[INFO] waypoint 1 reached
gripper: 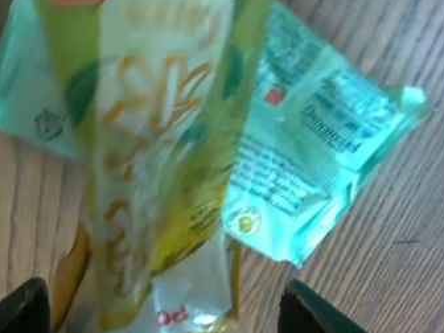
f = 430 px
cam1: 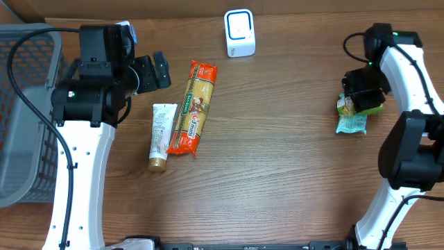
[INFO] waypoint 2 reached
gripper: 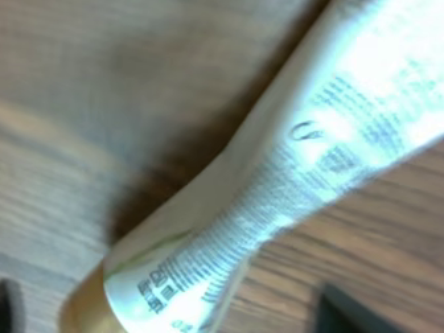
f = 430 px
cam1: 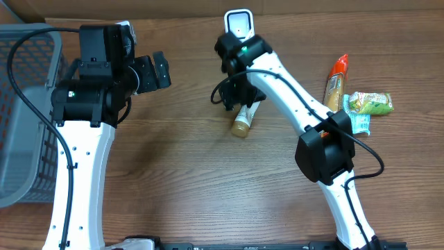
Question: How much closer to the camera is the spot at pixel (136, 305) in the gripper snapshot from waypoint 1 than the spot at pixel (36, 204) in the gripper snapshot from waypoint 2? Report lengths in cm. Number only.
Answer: 8.3

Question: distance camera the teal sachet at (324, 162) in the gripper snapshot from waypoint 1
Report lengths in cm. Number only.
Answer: 12.9

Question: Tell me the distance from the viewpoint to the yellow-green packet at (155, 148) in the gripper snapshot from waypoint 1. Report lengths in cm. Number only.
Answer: 8.3

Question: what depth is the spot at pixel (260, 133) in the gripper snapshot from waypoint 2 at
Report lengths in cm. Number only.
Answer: 14.2

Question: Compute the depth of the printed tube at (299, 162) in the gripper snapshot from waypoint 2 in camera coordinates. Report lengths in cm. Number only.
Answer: 13.2

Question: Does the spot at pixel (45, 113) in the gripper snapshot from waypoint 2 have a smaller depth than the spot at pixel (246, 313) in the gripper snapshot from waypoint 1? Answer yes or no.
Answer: yes

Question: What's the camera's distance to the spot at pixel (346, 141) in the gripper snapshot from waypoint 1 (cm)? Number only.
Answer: 12.6

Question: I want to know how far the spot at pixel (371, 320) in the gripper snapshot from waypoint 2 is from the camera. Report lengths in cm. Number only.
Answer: 7.7

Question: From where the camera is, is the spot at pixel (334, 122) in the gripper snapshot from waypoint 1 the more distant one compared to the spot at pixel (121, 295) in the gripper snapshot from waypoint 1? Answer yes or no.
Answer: yes

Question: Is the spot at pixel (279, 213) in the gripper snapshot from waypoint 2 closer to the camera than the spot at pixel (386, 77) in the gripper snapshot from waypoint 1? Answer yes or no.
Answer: yes

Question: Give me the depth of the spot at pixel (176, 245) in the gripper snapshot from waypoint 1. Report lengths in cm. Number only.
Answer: 9.6

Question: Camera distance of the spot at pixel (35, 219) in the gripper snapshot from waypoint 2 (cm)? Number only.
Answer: 17.9

